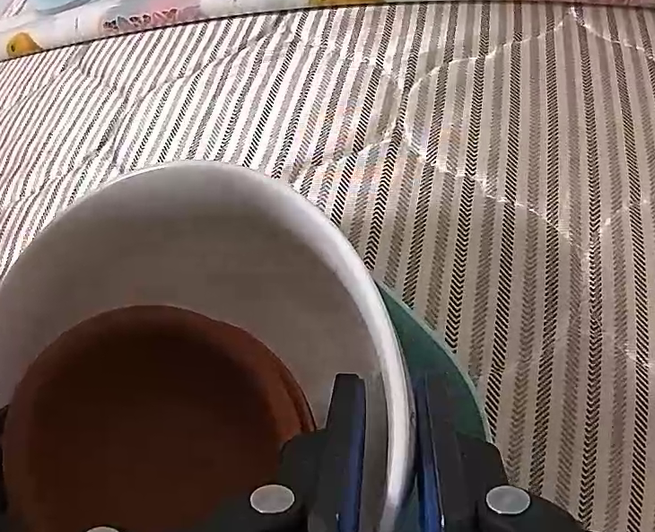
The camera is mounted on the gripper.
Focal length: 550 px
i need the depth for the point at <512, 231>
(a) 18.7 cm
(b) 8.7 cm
(a) 18.7 cm

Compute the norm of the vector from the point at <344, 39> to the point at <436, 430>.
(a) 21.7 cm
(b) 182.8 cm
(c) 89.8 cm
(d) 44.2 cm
(a) 21.7 cm

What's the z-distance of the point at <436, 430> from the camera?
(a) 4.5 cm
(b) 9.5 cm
(b) 9.5 cm

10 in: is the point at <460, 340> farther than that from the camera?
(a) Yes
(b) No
(b) No

